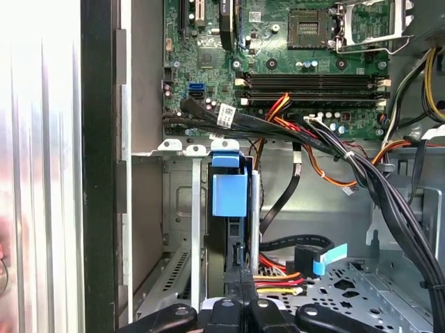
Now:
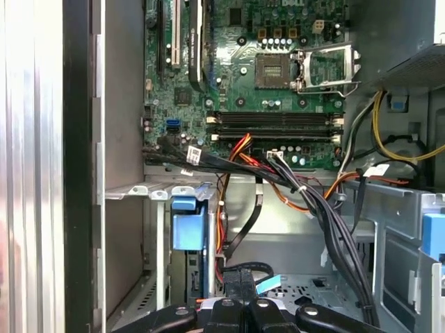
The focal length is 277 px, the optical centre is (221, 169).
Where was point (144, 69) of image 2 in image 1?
[163, 28]
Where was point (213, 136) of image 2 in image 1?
[242, 100]
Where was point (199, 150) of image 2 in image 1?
[233, 109]
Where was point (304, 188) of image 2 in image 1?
[352, 154]
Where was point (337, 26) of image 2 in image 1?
out of view
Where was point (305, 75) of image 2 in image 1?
[346, 32]
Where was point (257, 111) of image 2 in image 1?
[291, 73]
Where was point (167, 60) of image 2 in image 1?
[190, 16]
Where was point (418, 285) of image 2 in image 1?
out of view
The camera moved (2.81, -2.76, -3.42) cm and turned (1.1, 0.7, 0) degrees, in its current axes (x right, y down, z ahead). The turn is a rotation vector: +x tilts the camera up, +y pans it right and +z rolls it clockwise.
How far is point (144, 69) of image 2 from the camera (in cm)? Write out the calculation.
Match in image 1: (163, 28)
Lens distortion: small
Corrected for the turn = (163, 28) rotated by (-1.1, -0.7, 0) degrees = (160, 34)
Parallax in y = 34 - 69 = -35 px
Pixels from centre = 34 - 169 = -135 px
Depth = (focal length * move down - pixels from centre * move ahead) / parallax = (277 * (-2.76) - (-135) * (-3.42)) / (-35) = (-764.52 - 461.7) / (-35) = -1226.22 / (-35) = 35.0 cm
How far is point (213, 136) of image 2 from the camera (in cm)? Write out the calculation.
Match in image 1: (242, 100)
Lens distortion: small
Corrected for the turn = (242, 100) rotated by (-1.1, -0.7, 0) degrees = (239, 106)
Parallax in y = 106 - 136 = -30 px
Pixels from centre = 106 - 169 = -63 px
Depth = (focal length * move down - pixels from centre * move ahead) / parallax = (277 * (-2.76) - (-63) * (-3.42)) / (-30) = (-764.52 - 215.46) / (-30) = -979.98 / (-30) = 32.7 cm
